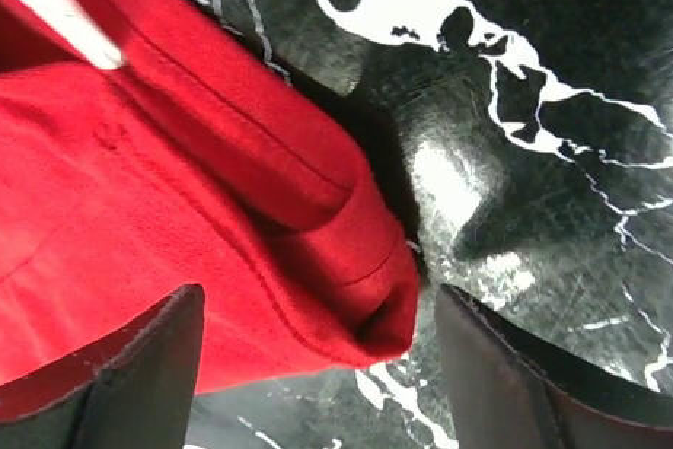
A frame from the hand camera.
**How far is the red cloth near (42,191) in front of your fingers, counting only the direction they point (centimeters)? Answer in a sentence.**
Measured along the approach axis, the fingertips are short of the red cloth near (42,191) by 5.5 cm.

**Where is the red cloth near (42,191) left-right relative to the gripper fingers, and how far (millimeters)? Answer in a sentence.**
Relative to the jaws, the side-to-side position of the red cloth near (42,191) is 96 mm left.

